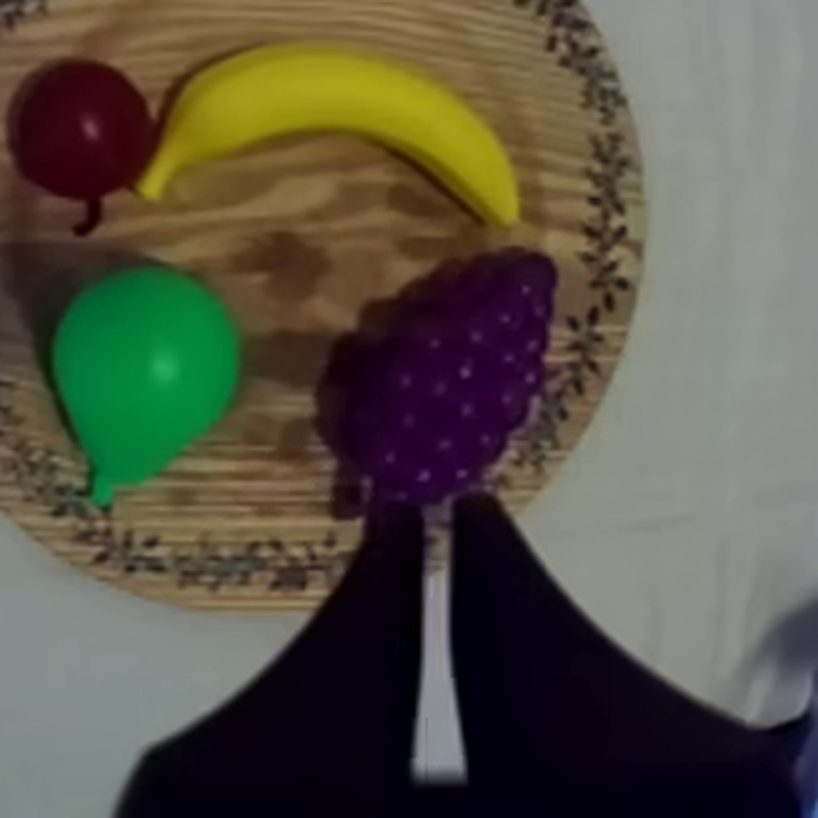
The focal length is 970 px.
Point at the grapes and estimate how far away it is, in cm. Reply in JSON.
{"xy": [451, 378], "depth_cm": 40.1}
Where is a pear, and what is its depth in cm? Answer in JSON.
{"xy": [148, 366], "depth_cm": 34.7}
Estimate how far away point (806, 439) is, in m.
0.52
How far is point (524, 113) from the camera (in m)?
0.44
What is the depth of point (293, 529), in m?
0.43
